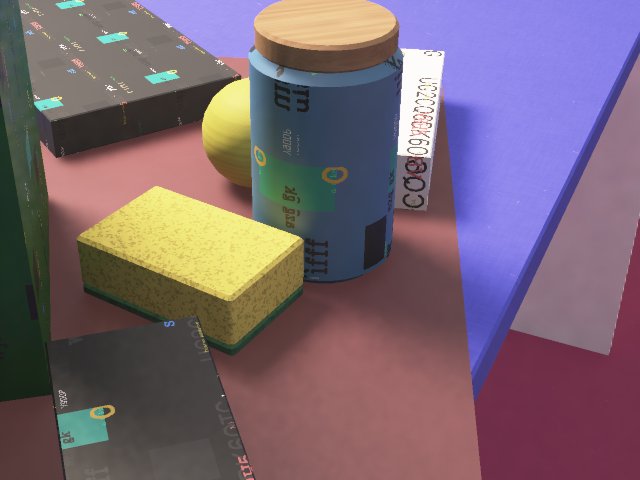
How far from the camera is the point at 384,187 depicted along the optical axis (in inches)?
21.87

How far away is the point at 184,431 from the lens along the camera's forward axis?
370 millimetres

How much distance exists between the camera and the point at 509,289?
0.58 m

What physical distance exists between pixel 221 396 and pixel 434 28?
0.60 m

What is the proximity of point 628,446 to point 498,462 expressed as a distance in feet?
0.61

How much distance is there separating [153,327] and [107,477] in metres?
0.08

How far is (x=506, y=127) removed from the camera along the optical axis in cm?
74.9

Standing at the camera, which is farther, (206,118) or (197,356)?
(206,118)

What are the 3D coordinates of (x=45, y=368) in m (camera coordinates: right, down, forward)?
(-0.132, 0.062, 0.485)

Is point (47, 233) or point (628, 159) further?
point (628, 159)

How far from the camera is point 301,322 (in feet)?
1.79

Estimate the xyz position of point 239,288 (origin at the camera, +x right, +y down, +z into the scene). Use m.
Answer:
(-0.040, 0.024, 0.508)

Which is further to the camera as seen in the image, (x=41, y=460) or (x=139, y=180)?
(x=139, y=180)

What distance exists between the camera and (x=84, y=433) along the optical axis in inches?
14.49

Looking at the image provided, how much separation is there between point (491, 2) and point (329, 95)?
518mm

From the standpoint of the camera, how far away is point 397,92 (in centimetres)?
53.3

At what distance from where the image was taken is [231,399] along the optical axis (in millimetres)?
495
